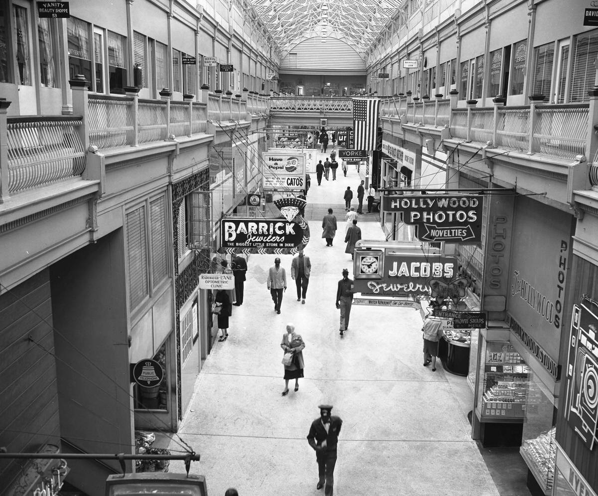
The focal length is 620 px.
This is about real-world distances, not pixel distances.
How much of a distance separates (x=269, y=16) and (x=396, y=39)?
14.1 meters

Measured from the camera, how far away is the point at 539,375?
9.47m

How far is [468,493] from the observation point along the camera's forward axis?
10.4 meters

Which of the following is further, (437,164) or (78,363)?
(437,164)

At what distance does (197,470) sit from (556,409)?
6.03 meters

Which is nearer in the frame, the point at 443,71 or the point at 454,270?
the point at 454,270

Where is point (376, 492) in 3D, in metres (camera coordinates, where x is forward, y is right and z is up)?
(10.40, 1.31, -4.09)

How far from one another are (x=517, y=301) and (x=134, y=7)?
9.37 m

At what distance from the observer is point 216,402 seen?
1354 centimetres

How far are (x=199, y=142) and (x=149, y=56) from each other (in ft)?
7.78

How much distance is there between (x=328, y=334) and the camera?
692 inches

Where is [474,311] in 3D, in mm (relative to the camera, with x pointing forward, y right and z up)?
(11570, 3273, -1184)

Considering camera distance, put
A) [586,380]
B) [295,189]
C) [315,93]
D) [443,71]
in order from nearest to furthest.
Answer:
1. [586,380]
2. [443,71]
3. [295,189]
4. [315,93]

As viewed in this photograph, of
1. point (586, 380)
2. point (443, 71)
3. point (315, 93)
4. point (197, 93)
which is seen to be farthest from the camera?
point (315, 93)

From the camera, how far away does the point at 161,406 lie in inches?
485

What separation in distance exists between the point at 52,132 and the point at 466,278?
7.89 meters

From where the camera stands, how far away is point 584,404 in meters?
7.05

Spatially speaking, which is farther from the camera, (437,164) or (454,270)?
(437,164)

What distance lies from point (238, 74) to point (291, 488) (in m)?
23.7

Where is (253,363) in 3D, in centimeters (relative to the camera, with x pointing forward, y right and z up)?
(1548, -114, -289)

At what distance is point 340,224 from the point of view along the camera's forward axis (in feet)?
109

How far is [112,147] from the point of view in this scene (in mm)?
8656

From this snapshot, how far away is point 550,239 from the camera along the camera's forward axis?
9281 millimetres
